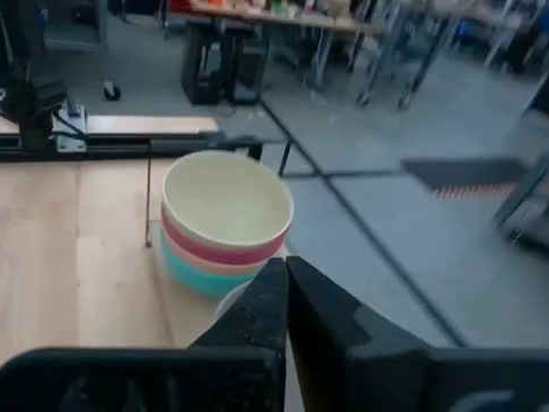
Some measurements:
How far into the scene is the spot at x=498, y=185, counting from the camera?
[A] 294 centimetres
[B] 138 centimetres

[A] 294 centimetres

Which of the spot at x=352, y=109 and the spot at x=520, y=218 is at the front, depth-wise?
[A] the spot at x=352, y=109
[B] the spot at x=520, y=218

[B] the spot at x=520, y=218

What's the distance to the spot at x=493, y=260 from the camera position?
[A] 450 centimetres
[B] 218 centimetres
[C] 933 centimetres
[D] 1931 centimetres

[B] 218 centimetres

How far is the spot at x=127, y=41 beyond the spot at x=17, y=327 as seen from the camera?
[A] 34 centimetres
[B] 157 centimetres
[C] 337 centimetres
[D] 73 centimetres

[C] 337 centimetres

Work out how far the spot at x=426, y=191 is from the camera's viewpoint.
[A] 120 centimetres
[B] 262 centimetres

[B] 262 centimetres

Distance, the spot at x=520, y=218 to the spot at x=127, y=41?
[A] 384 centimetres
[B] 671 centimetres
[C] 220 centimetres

[A] 384 centimetres

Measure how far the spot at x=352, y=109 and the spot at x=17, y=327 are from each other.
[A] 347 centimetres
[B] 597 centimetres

[A] 347 centimetres

